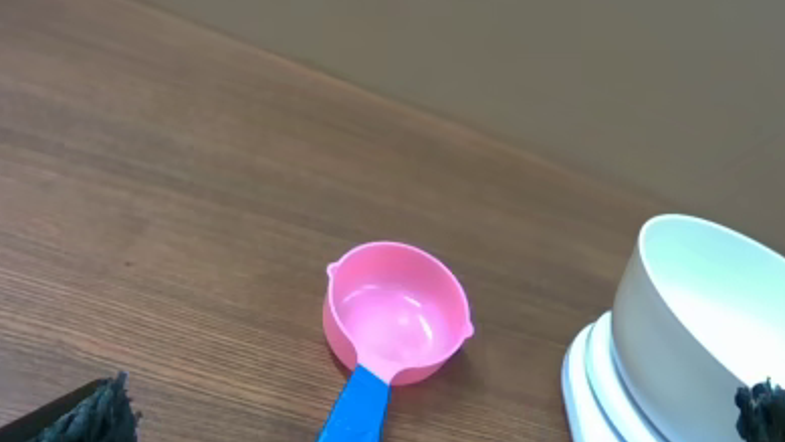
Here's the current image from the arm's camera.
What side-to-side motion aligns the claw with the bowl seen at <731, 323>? right by 0.17 m
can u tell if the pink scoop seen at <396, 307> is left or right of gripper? left
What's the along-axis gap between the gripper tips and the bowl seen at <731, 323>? 0.26 m
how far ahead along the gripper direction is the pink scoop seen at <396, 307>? 0.23 m
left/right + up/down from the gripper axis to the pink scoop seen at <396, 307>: left by 0.03 m, down by 0.15 m
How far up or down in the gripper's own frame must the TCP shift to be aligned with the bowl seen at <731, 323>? down by 0.18 m
